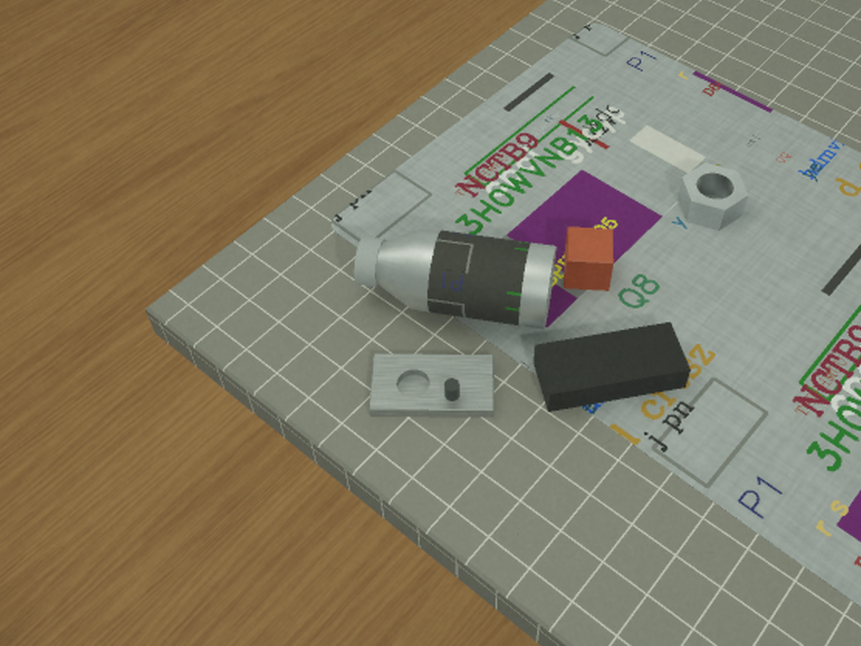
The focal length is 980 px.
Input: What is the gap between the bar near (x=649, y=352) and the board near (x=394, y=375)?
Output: Approximately 1 in.
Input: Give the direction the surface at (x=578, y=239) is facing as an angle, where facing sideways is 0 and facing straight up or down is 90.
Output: Approximately 90°.
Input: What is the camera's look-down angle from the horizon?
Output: Approximately 53°.
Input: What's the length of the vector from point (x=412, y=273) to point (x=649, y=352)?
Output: Approximately 6 in.
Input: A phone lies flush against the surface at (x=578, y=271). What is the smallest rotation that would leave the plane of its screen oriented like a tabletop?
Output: Approximately 90°.
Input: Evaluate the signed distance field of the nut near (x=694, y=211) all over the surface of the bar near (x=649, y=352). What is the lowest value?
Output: Approximately 4 in.
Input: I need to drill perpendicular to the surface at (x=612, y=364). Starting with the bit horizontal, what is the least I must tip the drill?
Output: Approximately 90°.
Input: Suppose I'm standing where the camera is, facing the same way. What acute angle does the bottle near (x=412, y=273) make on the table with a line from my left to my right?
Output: Approximately 12°.
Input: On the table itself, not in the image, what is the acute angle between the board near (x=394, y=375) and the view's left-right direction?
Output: Approximately 2°.
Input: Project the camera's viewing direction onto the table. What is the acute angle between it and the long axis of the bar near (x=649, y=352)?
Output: Approximately 83°.
